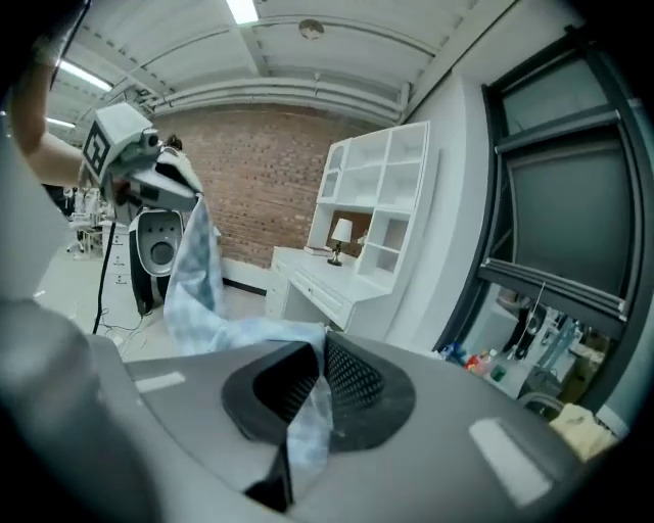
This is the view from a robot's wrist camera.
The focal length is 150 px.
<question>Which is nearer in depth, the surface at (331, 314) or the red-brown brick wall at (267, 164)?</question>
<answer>the surface at (331, 314)</answer>
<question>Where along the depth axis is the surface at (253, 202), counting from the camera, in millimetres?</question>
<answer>1734 millimeters</answer>
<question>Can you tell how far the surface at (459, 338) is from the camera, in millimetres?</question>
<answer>812 millimeters</answer>
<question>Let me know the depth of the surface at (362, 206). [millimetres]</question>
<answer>1107 millimeters</answer>
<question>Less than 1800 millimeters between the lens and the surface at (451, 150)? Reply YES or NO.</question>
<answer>YES</answer>
